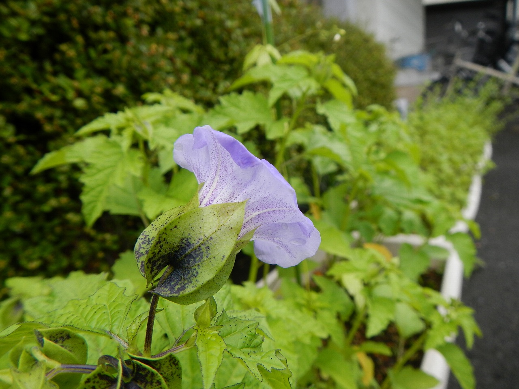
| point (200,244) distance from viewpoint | 6.7 cm |
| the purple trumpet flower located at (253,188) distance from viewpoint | 7.6 cm |
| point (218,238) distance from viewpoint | 6.7 cm |
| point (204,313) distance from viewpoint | 7.5 cm |
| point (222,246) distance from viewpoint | 6.7 cm |
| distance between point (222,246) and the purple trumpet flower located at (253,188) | 1.5 cm |
